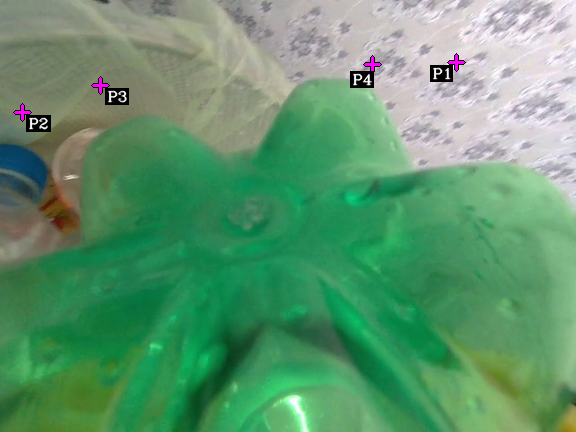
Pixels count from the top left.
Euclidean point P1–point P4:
8.9 cm
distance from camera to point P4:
40.1 cm
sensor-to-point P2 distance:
13.1 cm
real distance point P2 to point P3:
3.0 cm
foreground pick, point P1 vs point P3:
point P3
